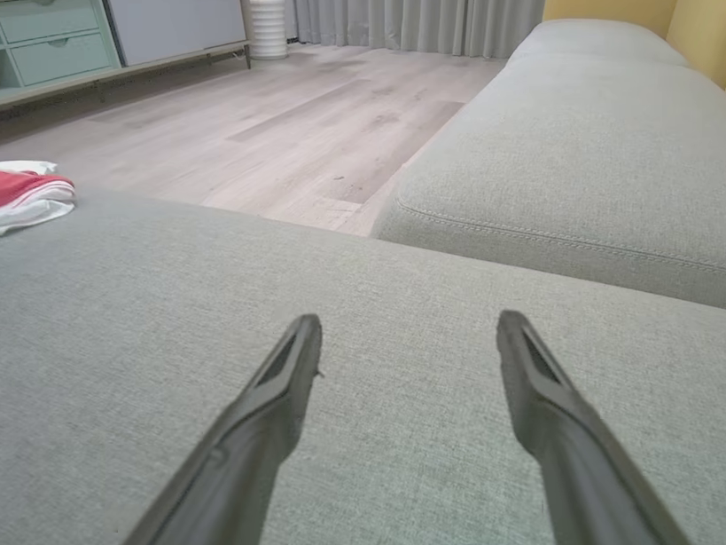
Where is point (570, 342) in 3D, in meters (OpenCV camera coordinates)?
(0.118, 0.040, 0.237)

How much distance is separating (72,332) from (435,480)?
21.8 centimetres

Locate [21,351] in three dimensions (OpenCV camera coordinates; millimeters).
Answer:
(-184, 43, 246)

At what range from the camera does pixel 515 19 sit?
3.093 m

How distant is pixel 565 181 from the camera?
1.563ft

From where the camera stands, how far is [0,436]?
0.658 ft

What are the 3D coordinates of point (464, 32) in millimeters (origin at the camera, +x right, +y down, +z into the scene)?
(765, -1797, 3270)

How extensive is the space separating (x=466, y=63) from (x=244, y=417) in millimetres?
3455

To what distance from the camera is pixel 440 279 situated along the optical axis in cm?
30.0

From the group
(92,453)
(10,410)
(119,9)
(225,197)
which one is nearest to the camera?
(92,453)

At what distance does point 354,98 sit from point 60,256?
7.018 feet

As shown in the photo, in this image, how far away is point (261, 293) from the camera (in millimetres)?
283

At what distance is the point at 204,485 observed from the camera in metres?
0.065

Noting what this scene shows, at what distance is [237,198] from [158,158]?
1.652 ft

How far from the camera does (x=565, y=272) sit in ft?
1.391

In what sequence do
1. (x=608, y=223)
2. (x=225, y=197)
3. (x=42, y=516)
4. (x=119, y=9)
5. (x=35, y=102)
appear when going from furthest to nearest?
1. (x=35, y=102)
2. (x=119, y=9)
3. (x=225, y=197)
4. (x=608, y=223)
5. (x=42, y=516)

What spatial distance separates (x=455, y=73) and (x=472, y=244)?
2.661 metres

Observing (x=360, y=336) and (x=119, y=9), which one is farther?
(x=119, y=9)

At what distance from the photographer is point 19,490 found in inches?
7.01

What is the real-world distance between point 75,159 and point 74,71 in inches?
22.78

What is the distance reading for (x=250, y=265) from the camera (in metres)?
0.317

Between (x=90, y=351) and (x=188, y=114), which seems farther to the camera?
(x=188, y=114)

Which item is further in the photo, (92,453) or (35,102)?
(35,102)
